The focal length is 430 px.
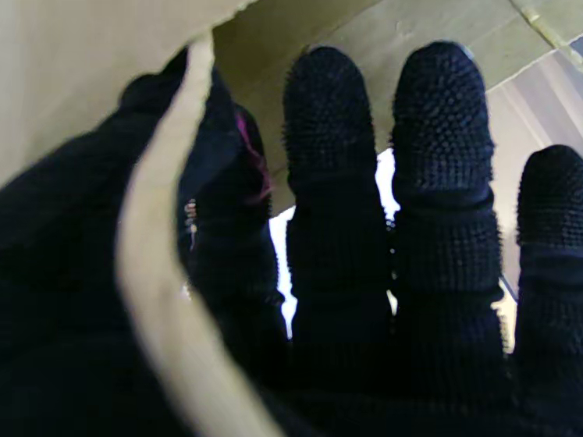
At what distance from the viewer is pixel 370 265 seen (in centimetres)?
9.8

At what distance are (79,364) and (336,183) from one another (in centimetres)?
6.2

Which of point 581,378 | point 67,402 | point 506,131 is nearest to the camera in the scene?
point 67,402

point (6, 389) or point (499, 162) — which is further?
point (499, 162)

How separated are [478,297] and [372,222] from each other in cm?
2.9

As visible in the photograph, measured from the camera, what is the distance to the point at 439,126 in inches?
3.49

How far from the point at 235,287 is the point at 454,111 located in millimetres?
66

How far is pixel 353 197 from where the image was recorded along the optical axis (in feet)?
0.324

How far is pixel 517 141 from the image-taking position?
427 mm

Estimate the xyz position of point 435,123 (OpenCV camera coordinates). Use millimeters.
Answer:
(31, -20, 89)

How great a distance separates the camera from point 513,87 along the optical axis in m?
0.424

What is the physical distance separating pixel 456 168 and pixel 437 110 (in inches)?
0.52

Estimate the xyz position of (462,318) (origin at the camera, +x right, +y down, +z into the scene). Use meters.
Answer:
(0.038, 0.022, 0.091)

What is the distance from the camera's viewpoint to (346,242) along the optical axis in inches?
3.84

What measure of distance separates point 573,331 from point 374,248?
52 millimetres

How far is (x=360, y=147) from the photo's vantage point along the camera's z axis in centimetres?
9.9

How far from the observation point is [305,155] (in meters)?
0.100

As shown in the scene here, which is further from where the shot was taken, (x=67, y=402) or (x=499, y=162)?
(x=499, y=162)

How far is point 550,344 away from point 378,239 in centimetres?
4.8

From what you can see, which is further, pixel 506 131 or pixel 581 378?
pixel 506 131

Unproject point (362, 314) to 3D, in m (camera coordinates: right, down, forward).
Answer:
(0.017, 0.022, 0.098)

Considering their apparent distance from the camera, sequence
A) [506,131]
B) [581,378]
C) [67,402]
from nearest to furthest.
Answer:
[67,402]
[581,378]
[506,131]

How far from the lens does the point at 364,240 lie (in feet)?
0.321
